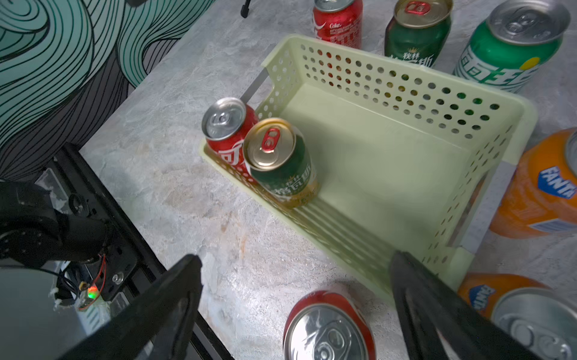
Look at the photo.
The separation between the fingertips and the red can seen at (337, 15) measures 30.4 cm.
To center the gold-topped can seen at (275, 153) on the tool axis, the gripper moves 1.8 cm left and 2.0 cm up.
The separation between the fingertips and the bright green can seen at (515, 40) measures 27.3 cm.
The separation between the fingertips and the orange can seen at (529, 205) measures 21.1 cm.
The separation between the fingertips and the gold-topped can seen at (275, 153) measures 12.6 cm.
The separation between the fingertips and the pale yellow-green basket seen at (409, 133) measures 27.9 cm.
